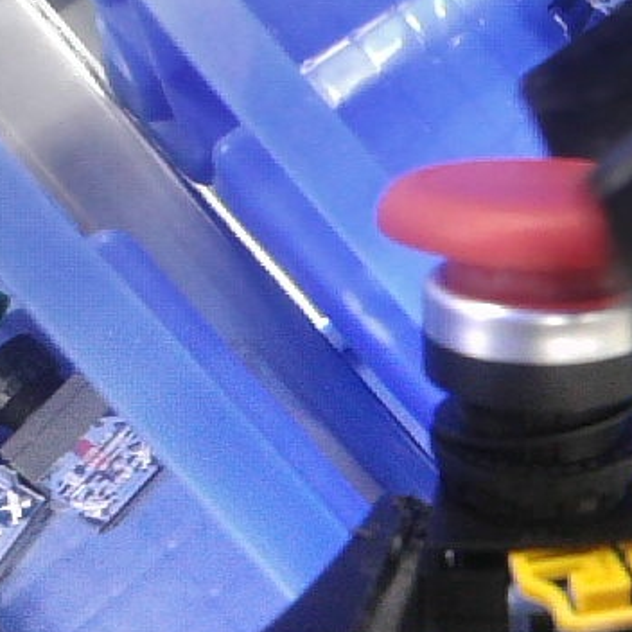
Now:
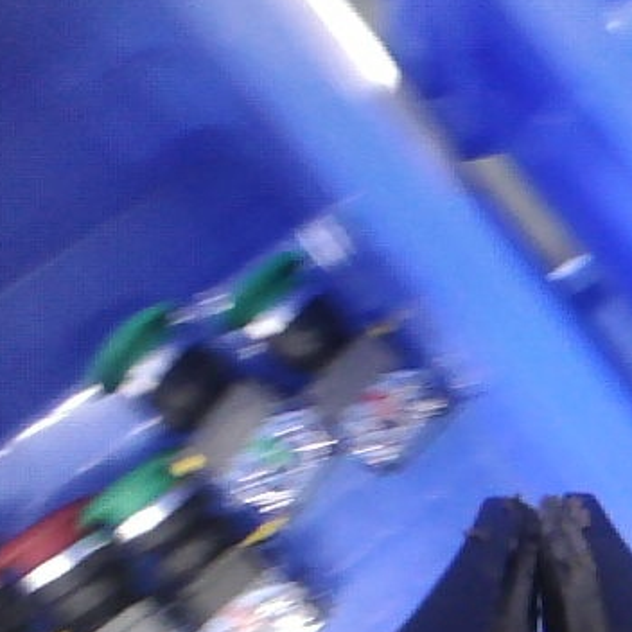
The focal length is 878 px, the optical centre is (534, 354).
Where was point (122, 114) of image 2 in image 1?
out of view
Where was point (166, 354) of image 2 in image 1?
out of view
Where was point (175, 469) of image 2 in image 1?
out of view
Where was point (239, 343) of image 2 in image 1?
out of view
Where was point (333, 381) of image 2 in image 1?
[33, 432]
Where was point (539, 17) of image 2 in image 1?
[202, 46]
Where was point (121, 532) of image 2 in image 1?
out of view
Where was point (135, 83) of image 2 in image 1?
out of view
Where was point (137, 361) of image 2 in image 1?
out of view
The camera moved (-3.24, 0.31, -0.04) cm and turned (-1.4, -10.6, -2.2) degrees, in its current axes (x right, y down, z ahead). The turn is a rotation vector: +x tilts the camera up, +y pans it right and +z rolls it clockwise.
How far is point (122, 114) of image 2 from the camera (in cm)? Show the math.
Match in image 1: out of view, so can't triangulate
Depth by eye ≈ 26.7 cm
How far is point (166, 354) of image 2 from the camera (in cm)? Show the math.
Match in image 1: out of view, so can't triangulate
Depth by eye ≈ 28.2 cm
